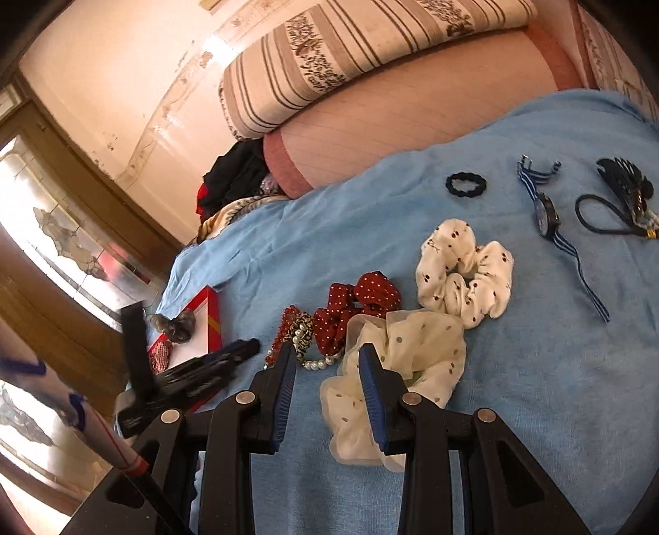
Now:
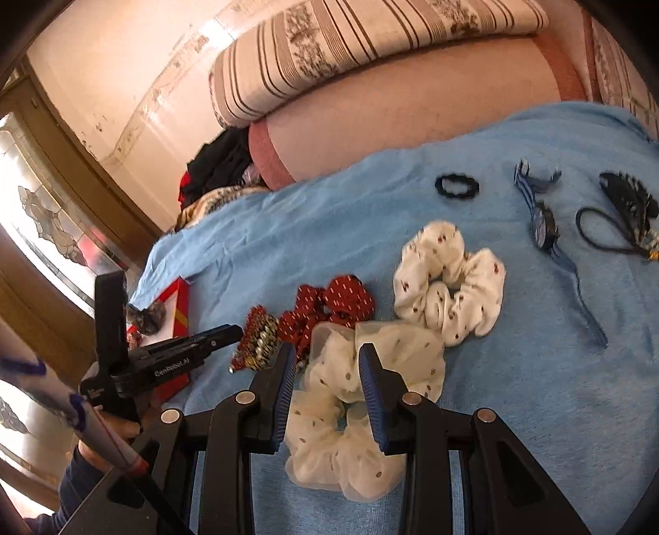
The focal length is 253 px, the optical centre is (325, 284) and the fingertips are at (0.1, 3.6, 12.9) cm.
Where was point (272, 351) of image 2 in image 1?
[308, 345]
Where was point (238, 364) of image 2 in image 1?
[272, 361]
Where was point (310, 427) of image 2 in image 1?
[351, 407]
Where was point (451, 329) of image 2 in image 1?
[468, 313]
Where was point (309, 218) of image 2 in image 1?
[331, 223]
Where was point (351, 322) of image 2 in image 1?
[382, 312]
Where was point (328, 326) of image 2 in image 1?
[361, 317]
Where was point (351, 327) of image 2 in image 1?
[382, 317]
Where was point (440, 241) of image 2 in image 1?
[454, 236]
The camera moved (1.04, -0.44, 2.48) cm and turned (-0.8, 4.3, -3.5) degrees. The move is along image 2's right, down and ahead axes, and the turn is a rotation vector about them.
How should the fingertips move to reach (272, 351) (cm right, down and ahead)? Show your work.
Match in image 1: (308, 345)
Lens distortion: too large to triangulate
Depth ≈ 24.7 cm
Right of the camera ≈ -5.3 cm
Down from the camera ≈ 6.9 cm
Offset = (right, down, depth) - fingertips = (-5.3, 6.9, 24.7) - (0.1, 3.6, 12.9) = (-5.4, 3.3, 11.8) cm
Would closing now pinch that exact spot? no
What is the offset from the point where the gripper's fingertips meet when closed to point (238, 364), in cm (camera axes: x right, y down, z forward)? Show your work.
Match in image 1: (272, 361)
Lens distortion: too large to triangulate
Depth ≈ 25.5 cm
Right of the camera ≈ -9.4 cm
Down from the camera ≈ 8.8 cm
Offset = (right, down, depth) - fingertips = (-9.4, 8.8, 25.5) - (0.1, 3.6, 12.9) = (-9.5, 5.2, 12.6) cm
Would closing now pinch that exact spot? no
